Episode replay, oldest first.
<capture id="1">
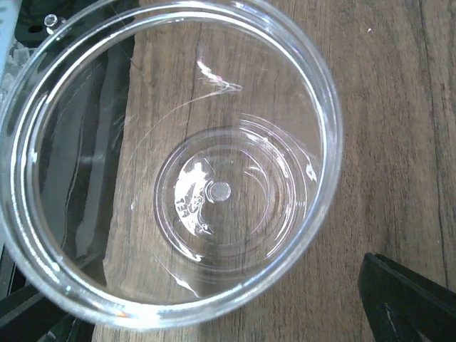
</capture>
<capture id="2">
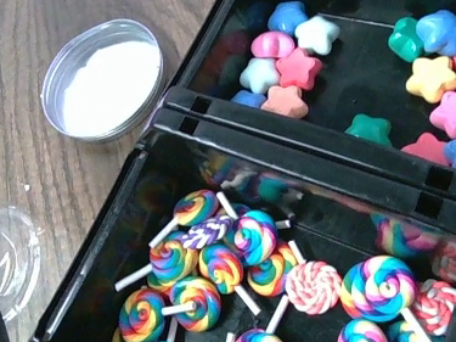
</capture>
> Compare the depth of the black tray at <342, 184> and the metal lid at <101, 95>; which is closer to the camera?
The black tray.
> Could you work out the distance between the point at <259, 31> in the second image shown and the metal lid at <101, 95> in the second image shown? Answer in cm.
11.2 cm.
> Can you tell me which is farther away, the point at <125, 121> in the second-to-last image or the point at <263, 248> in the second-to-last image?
The point at <125, 121> in the second-to-last image.
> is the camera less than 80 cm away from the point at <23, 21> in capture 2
Yes.
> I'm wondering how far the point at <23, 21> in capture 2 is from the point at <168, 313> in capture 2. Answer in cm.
26.8 cm.
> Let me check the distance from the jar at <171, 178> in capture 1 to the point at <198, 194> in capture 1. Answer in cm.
1.9 cm.
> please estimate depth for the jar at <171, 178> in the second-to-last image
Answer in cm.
16.5 cm.
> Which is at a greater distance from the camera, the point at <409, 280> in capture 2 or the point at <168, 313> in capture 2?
The point at <168, 313> in capture 2.
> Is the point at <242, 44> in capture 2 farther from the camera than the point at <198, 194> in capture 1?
Yes.
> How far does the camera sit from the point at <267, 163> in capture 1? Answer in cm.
15.8 cm.
